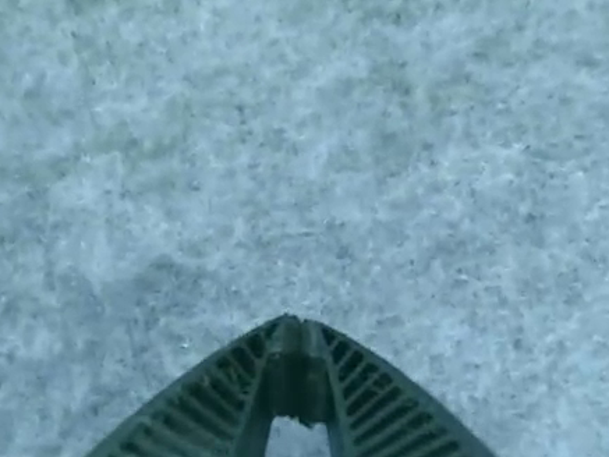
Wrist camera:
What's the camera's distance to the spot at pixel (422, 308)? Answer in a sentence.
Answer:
The distance between the lens and the spot at pixel (422, 308) is 13.5 centimeters.
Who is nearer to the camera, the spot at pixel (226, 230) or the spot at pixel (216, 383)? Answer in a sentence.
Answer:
Between the spot at pixel (226, 230) and the spot at pixel (216, 383), the lens is nearest to the spot at pixel (216, 383).
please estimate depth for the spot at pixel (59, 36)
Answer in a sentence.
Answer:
The camera is separated from the spot at pixel (59, 36) by 15.2 centimeters.
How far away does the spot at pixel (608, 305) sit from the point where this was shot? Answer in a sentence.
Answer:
The range from the camera to the spot at pixel (608, 305) is 13.0 centimeters.
